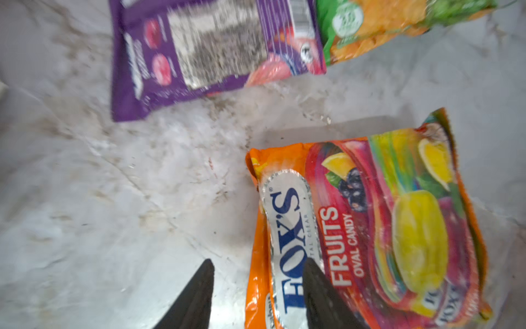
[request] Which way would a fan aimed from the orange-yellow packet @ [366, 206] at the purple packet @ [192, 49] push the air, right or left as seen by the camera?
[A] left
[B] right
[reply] A
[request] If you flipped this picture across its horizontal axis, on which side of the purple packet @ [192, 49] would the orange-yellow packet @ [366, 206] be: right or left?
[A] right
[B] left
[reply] A
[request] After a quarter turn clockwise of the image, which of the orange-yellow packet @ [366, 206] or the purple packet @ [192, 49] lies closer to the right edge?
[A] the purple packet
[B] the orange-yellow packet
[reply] A
